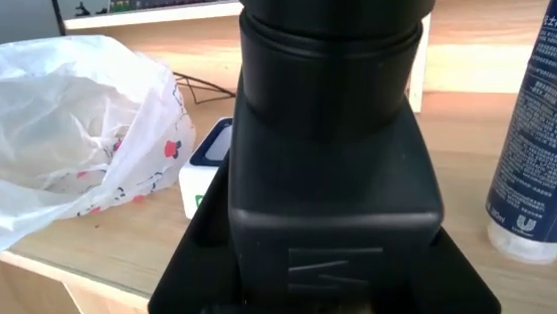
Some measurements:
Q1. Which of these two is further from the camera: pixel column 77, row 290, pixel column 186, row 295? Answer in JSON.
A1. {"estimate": "pixel column 77, row 290"}

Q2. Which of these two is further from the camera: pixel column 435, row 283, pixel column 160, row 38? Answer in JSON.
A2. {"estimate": "pixel column 160, row 38"}

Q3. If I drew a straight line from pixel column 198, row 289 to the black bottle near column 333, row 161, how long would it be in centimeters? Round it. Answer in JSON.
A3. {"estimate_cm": 4}

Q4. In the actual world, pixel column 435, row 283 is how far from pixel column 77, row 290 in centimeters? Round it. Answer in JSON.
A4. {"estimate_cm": 32}

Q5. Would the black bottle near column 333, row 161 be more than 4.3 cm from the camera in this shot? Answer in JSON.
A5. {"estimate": true}

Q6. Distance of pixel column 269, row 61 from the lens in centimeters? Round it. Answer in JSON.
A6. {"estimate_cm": 6}

